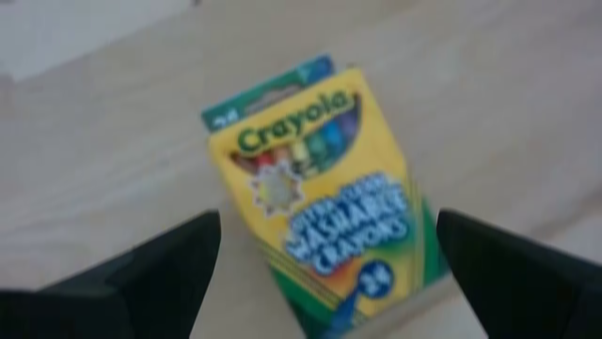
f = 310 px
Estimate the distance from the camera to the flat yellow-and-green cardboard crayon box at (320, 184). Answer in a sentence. The distance from the camera to the flat yellow-and-green cardboard crayon box at (320, 184) is 12.8 cm.
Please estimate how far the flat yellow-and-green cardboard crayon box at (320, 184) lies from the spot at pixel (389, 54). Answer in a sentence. The distance from the flat yellow-and-green cardboard crayon box at (320, 184) to the spot at pixel (389, 54) is 8.7 cm.
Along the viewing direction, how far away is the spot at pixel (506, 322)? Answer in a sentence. The distance from the camera to the spot at pixel (506, 322) comes out to 7.6 cm.
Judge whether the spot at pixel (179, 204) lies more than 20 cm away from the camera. No.
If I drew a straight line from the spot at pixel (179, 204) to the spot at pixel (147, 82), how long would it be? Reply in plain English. Straight-line distance, the spot at pixel (179, 204) to the spot at pixel (147, 82): 6.1 cm.
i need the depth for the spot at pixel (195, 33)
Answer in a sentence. Looking through the camera, the spot at pixel (195, 33) is about 15.1 cm away.
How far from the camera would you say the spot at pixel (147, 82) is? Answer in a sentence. Measured from the camera, the spot at pixel (147, 82) is 14.7 cm away.
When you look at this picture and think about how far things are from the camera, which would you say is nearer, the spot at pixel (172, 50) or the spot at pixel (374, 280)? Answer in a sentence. Comparing the spot at pixel (172, 50) with the spot at pixel (374, 280), the nearer to the camera is the spot at pixel (374, 280).
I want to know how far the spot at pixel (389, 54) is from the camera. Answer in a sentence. The camera is separated from the spot at pixel (389, 54) by 16.4 cm.
